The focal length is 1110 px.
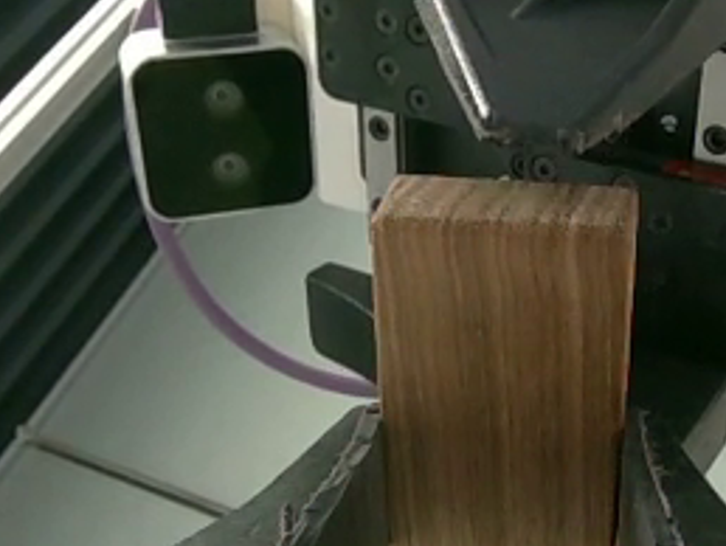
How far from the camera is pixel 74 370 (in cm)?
350.1

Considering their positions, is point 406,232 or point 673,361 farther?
point 673,361

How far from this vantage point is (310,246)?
354.6 centimetres

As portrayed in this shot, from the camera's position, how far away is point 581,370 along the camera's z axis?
12.7 cm

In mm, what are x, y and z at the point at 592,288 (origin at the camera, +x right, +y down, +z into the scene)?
(26, 2, 123)

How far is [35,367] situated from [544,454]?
3.46m

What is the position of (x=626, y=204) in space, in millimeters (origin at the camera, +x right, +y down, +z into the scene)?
(31, -8, 127)

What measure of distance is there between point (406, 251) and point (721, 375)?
0.377 ft

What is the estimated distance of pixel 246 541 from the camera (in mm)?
99

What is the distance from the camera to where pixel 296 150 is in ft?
0.92

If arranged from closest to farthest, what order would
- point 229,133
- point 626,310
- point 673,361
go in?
point 626,310
point 673,361
point 229,133

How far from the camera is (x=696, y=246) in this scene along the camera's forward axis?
0.21 metres

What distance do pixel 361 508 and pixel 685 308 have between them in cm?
12.1

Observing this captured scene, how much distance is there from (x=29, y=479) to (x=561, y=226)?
3.47 m

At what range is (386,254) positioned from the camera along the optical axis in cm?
12.8

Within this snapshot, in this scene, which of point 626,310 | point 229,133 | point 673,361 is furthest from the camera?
point 229,133

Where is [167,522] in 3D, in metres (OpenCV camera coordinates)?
(-0.540, 0.705, 3.234)

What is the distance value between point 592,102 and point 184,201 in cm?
17.0

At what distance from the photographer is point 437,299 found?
0.419ft

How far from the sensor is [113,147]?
344.0 centimetres

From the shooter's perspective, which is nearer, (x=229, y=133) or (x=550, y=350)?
(x=550, y=350)

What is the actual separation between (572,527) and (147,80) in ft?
0.55

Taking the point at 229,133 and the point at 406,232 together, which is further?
the point at 229,133
